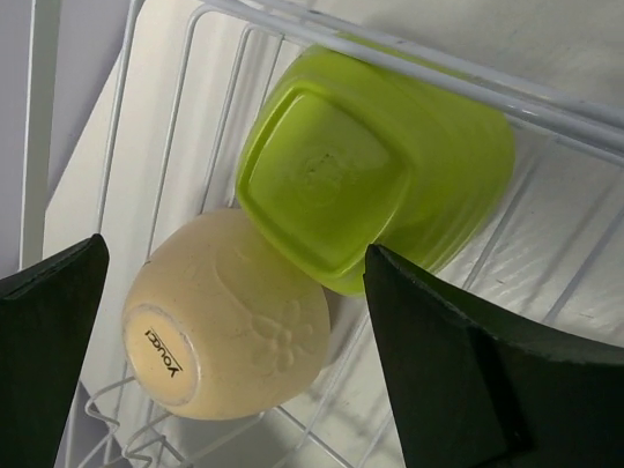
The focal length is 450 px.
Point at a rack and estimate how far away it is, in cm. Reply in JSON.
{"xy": [569, 175], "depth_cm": 17.1}
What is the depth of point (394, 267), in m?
0.119
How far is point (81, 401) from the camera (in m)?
0.436
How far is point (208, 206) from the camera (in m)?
0.284
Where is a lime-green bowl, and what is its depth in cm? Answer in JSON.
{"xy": [363, 154], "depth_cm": 14.7}
